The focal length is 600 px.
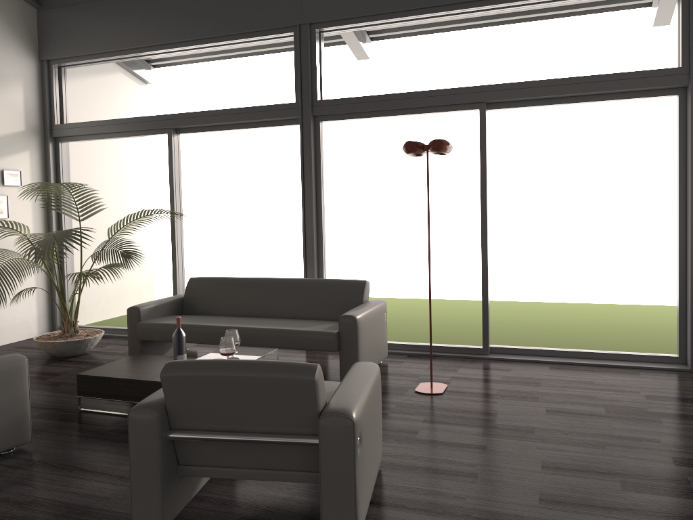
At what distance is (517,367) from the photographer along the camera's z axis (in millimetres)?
4889

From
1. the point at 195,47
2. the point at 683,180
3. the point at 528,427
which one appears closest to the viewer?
the point at 528,427

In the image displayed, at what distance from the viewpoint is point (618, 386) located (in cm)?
433

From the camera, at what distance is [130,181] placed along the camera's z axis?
811 cm

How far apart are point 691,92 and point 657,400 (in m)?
2.33

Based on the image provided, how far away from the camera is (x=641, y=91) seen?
483cm

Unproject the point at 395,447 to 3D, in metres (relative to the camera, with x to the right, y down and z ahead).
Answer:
(0.27, 1.16, 3.30)

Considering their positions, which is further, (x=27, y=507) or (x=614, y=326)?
(x=614, y=326)

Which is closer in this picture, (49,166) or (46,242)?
(46,242)

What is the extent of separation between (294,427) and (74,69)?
20.8 feet

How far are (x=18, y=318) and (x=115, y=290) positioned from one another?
1.49m

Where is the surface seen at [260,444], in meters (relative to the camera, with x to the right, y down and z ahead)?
(-0.35, 0.84, 2.44)

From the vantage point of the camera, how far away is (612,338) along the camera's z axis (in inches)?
231

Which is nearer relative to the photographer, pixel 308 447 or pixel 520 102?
pixel 308 447

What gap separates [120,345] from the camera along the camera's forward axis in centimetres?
609

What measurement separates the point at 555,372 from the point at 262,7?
13.8 feet

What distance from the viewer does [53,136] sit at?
673 cm

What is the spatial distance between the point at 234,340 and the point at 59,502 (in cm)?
140

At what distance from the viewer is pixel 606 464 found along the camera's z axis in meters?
3.02

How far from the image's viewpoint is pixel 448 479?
2895 millimetres

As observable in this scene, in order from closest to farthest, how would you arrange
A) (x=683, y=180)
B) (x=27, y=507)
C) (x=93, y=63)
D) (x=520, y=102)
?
(x=27, y=507), (x=683, y=180), (x=520, y=102), (x=93, y=63)

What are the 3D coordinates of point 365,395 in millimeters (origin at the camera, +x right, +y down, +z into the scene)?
(79, 674, 2556)

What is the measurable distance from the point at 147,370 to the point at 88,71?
15.7 feet
